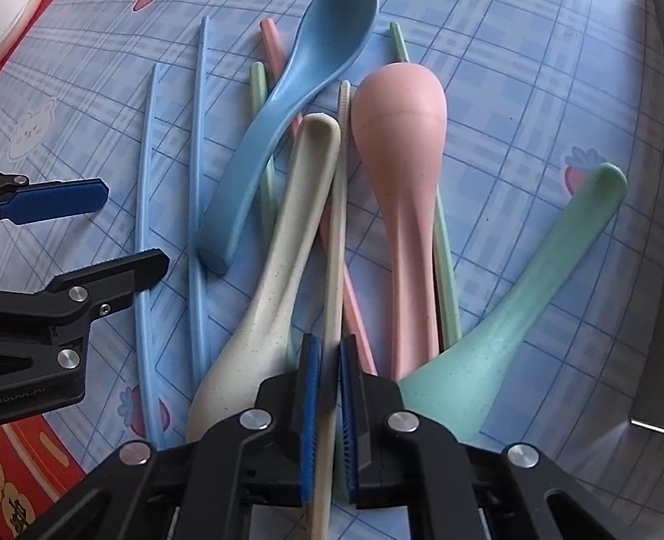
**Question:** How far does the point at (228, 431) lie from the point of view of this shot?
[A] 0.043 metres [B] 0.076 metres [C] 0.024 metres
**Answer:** B

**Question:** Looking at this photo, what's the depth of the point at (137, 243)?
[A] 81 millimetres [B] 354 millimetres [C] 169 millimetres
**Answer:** C

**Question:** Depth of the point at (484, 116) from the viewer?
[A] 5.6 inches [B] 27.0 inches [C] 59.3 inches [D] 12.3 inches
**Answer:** A

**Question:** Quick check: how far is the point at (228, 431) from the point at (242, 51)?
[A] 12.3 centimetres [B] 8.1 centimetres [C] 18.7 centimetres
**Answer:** C

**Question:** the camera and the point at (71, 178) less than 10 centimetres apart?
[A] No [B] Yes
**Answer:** A

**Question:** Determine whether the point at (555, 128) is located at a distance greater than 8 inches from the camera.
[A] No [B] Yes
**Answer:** A

